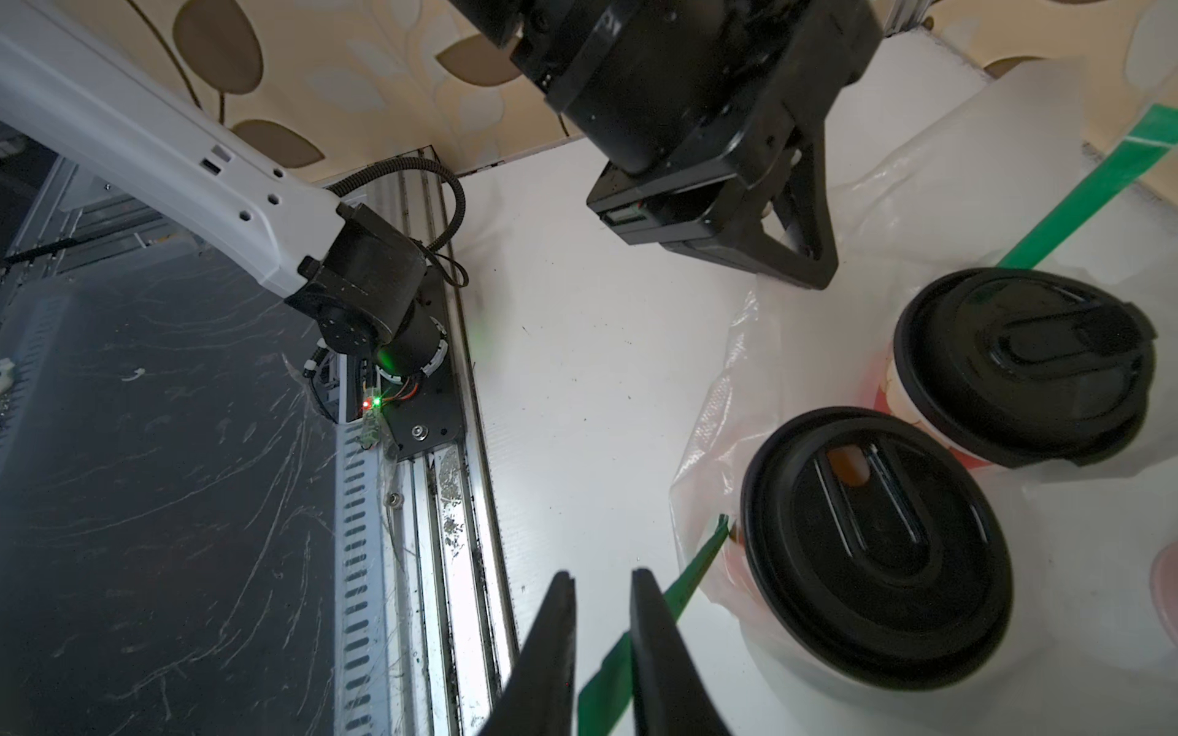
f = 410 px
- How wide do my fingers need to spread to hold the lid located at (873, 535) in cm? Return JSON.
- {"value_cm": 8.6}
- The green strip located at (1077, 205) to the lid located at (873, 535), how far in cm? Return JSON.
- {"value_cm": 15.5}
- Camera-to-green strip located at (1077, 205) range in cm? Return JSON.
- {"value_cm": 16.9}
